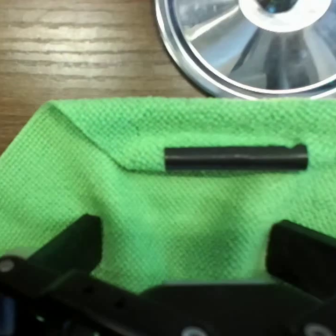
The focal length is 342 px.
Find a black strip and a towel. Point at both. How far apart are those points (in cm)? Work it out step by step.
Black strip: pixel (236, 158), depth ≈ 14.3 cm
Towel: pixel (136, 205), depth ≈ 15.4 cm
Gap in the image plane ≈ 4.6 cm
Depth gap = 15.4 − 14.3 = 1.1 cm
Total distance = √(gap in the image plane² + depth gap²) = √(4.6² + 1.1²) = 4.7 cm
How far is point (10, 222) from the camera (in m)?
0.161
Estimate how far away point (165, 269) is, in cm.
15.6
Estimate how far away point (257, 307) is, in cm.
8.8
